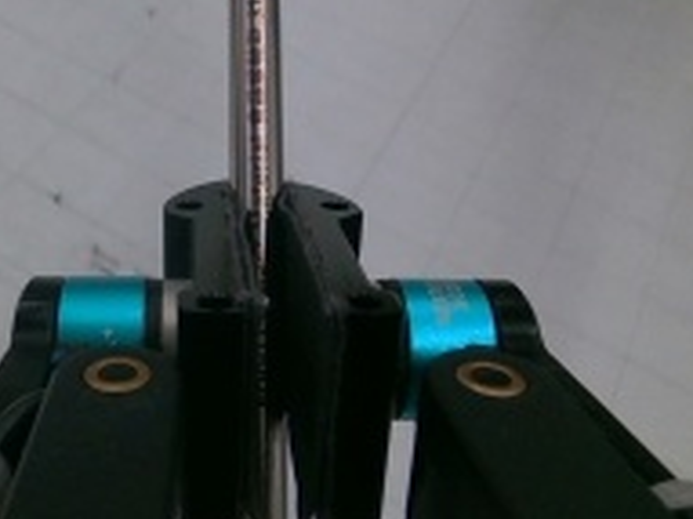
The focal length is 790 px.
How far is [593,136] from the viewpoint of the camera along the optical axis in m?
0.234

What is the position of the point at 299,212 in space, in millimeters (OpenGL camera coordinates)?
(-5, 5, -84)

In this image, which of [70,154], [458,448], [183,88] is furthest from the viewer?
[183,88]

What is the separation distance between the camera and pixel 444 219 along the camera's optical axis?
205 millimetres

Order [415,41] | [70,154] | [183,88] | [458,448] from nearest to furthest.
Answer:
1. [458,448]
2. [70,154]
3. [183,88]
4. [415,41]

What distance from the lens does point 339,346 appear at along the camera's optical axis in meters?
0.071

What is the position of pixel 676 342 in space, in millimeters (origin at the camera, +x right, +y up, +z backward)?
(74, -19, -203)

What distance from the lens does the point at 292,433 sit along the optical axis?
0.270ft

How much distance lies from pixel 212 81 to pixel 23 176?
59mm

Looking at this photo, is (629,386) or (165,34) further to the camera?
(165,34)

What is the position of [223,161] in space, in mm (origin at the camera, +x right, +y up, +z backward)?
(-31, 25, -197)

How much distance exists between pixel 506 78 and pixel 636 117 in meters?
0.037

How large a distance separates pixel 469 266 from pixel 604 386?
38 millimetres

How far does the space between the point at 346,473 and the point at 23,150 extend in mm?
141

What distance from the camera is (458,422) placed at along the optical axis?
0.226 ft

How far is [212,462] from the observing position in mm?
74

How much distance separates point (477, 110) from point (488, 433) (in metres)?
0.171

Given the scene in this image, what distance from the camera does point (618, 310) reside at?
204mm

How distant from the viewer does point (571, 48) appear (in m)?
0.251

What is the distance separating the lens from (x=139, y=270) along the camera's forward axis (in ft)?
0.572

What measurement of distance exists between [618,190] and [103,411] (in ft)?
0.623

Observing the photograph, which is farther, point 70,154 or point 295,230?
point 70,154

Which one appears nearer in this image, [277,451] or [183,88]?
[277,451]
